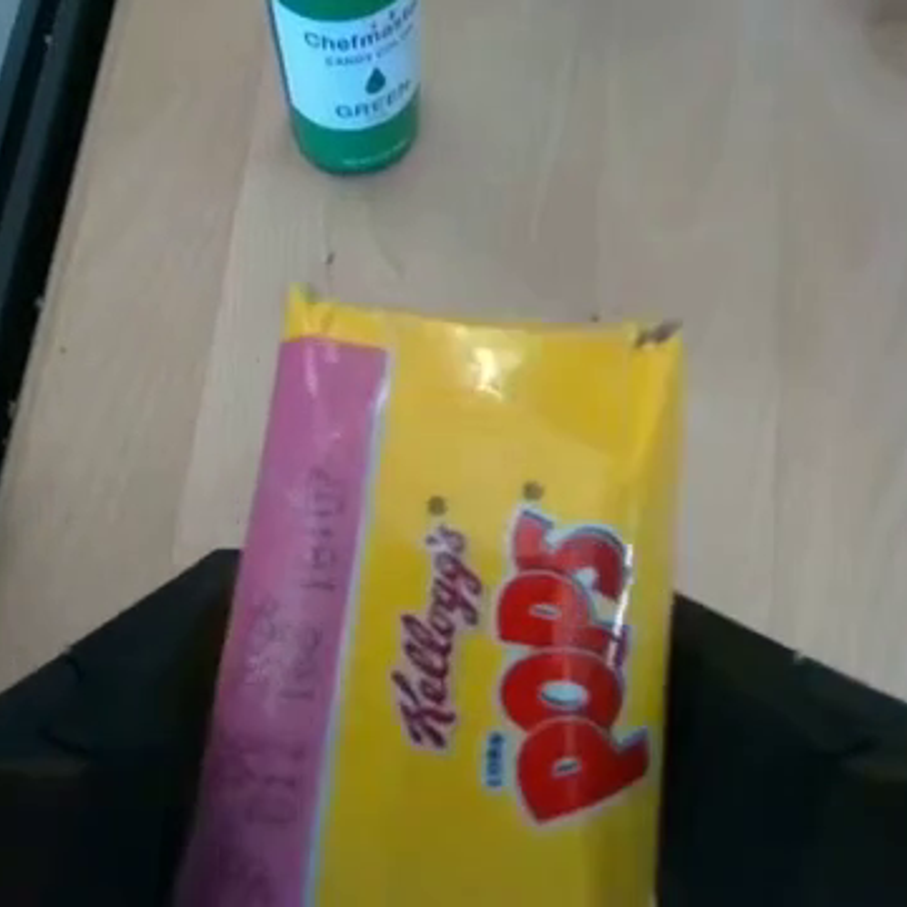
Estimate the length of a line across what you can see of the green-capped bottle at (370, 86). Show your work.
Actual span ≈ 3.1 cm
Edge pixels: (285, 86), (416, 86)
Apparent span = 416 - 285 = 131 px
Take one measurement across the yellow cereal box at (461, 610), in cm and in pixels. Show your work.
Actual span ≈ 3.7 cm
Edge pixels: (235, 596), (668, 623)
Apparent span = sqrt((668 - 235)^2 + (623 - 596)^2) = 434 px
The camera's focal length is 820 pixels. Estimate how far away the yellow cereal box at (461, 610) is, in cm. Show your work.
Distance = focal length * actual span / apparent span = 820 * 3.7 / 434 = 7.0 cm
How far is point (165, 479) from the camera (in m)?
0.207
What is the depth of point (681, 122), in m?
0.216
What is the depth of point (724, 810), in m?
0.072
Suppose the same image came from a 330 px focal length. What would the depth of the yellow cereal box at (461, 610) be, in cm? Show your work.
Distance = focal length * actual span / apparent span = 330 * 3.7 / 434 = 2.8 cm
